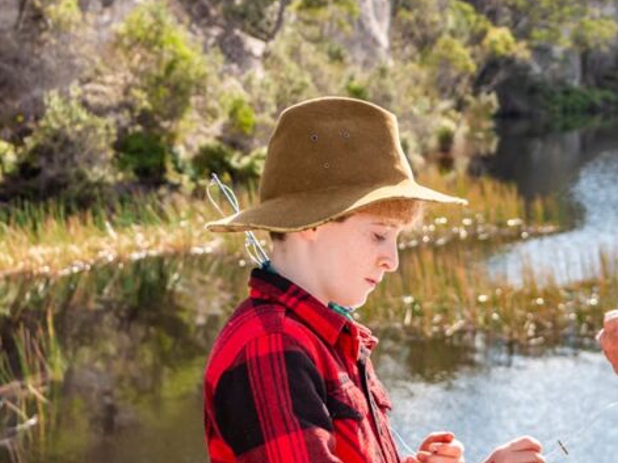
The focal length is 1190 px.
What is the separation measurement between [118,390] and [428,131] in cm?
1410

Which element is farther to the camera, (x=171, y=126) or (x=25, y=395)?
(x=171, y=126)

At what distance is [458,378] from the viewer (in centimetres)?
807

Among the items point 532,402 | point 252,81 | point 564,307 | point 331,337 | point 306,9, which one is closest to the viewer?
point 331,337

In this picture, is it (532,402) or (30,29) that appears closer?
(532,402)

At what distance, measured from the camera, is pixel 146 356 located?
903cm

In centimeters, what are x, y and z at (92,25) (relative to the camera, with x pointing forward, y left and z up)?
(1663, 299, 286)

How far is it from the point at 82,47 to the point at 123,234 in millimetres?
4014

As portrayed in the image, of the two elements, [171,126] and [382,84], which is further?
[382,84]

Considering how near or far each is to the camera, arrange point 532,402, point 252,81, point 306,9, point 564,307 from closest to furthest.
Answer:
point 532,402
point 564,307
point 252,81
point 306,9

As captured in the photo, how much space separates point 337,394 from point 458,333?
7.39 meters

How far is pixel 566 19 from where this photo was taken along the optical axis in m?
33.0

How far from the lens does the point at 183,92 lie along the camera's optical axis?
15.7 meters

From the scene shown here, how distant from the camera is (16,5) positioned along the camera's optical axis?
15857mm

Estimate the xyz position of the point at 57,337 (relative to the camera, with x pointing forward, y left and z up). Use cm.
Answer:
(934, 192, -81)

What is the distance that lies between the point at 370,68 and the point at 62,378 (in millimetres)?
16524

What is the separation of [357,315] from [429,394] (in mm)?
1446

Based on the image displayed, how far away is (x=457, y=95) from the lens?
1084 inches

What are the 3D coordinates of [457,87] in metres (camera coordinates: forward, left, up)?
(27.98, -3.53, 3.44)

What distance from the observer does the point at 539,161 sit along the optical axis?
2224 cm

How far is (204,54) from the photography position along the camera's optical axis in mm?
18461

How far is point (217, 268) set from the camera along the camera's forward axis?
12054mm

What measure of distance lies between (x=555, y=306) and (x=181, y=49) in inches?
320
